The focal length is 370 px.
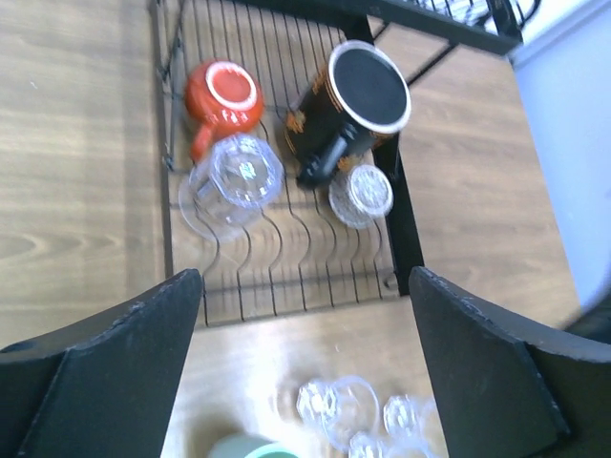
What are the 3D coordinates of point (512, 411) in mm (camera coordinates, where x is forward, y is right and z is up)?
(76, 42, -37)

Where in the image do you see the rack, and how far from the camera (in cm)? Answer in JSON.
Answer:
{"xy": [401, 230], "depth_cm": 47.2}

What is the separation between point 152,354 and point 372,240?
0.406 m

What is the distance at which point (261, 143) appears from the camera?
0.333 m

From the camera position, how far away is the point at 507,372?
0.077 metres

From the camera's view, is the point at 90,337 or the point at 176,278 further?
the point at 176,278

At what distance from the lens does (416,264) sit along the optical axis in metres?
0.451

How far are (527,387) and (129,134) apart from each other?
1.382ft

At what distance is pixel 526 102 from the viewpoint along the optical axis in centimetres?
84.8

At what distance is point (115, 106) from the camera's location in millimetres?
395

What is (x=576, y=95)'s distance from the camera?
759 millimetres

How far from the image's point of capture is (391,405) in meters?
0.449

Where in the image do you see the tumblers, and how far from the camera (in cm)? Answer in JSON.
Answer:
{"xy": [348, 411], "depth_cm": 42.5}

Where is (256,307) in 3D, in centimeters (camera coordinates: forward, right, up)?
(40.3, -5.7, -8.2)

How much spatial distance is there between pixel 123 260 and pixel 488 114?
690 mm

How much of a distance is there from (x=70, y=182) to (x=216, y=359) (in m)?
0.224

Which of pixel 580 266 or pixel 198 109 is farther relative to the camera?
pixel 580 266

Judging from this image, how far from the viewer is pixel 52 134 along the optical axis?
0.360 m

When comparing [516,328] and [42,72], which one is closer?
[516,328]
